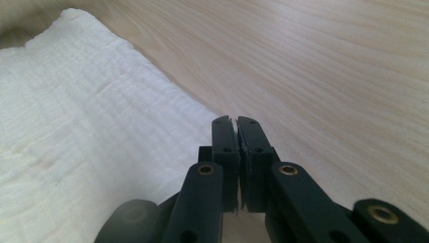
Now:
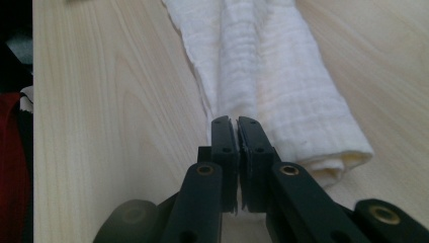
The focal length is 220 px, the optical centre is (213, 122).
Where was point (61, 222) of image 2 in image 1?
out of view
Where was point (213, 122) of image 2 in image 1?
on the gripper
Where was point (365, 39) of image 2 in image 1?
[173, 108]
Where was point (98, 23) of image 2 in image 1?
out of view
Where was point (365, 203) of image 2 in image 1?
on the gripper
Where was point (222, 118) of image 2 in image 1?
on the gripper
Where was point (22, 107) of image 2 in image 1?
out of view
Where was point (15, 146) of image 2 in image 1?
out of view
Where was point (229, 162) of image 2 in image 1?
on the gripper
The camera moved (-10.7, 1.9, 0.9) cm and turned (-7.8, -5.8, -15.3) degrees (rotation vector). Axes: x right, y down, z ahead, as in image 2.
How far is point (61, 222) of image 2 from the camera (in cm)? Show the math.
Same point in image 1: out of view, so can't triangulate
Estimated depth ≈ 11.9 cm
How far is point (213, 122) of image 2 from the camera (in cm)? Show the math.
Same point in image 1: it moves with the camera, so can't triangulate
Estimated depth ≈ 9.7 cm
